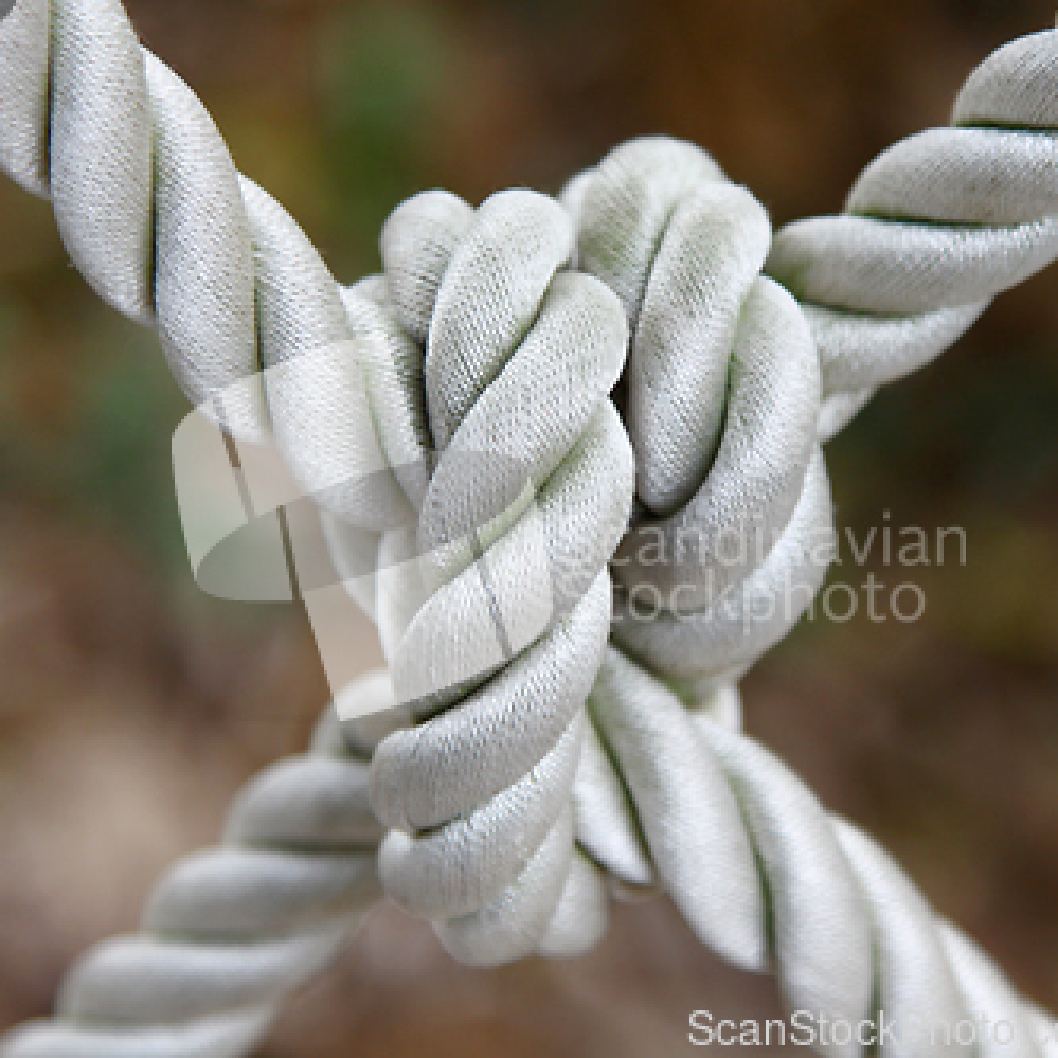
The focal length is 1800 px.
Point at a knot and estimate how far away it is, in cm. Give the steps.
Location: (710, 414)
Endpoints: (671, 141), (735, 675)
Span in pixels = sqrt((735 - 671)^2 + (675 - 141)^2) = 538 px
True span: about 5.0 cm
Distance = focal length * true span / span in pixels = 1800 * 5.0 / 538 = 16.7 cm
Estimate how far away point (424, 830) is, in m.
0.161
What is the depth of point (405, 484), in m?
0.162
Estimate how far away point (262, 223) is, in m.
0.157
